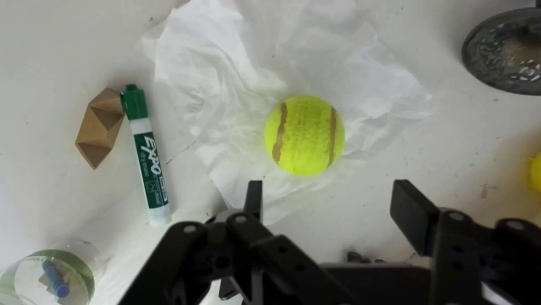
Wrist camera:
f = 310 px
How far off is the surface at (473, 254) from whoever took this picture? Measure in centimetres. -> 9.1 cm
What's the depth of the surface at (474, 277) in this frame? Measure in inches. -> 3.2 in
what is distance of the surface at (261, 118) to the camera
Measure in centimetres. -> 26.2 cm
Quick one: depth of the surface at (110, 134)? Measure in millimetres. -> 248 mm
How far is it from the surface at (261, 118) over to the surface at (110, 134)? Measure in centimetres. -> 12.2 cm
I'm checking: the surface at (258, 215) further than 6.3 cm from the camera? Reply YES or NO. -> YES
